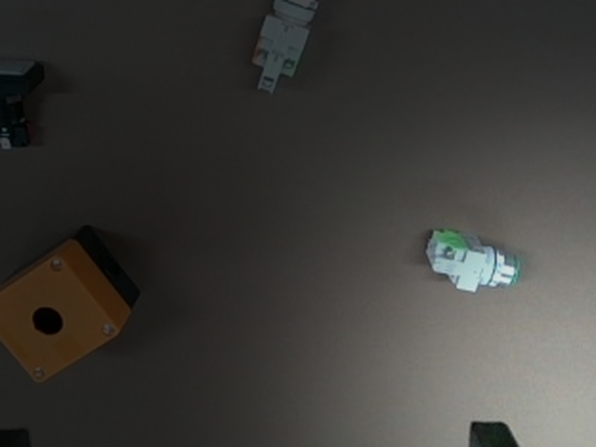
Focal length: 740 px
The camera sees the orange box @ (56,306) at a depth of 52.1 centimetres.
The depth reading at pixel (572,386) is 60.0 centimetres.
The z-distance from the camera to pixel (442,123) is 52.8 centimetres.
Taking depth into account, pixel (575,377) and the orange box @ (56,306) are 40.1 centimetres apart.
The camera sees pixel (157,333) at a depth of 59.9 centimetres.
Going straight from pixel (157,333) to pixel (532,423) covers 31.1 centimetres.
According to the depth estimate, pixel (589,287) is 56.9 centimetres from the camera.
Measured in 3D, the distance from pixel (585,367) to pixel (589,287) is 7.0 centimetres.
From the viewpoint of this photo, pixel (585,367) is 59.3 centimetres away.
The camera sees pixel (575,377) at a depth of 59.7 centimetres.
